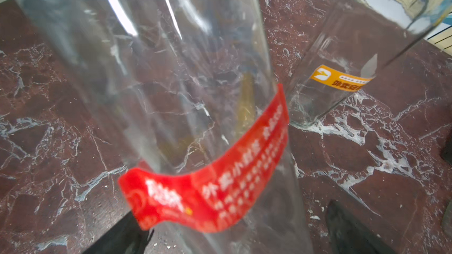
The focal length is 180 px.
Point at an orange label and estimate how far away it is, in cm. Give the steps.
Position in the image: (328, 75)
Opposite edges: (314, 72), (362, 86)
Size in the image = sqrt((362 - 314)^2 + (86 - 72)^2) = 50 px
True size: about 4.4 cm
Depth = focal length * true size / size in the image = 180 * 4.4 / 50 = 15.8 cm
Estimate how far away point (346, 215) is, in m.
0.08
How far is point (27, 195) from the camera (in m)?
0.22
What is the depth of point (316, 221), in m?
0.22
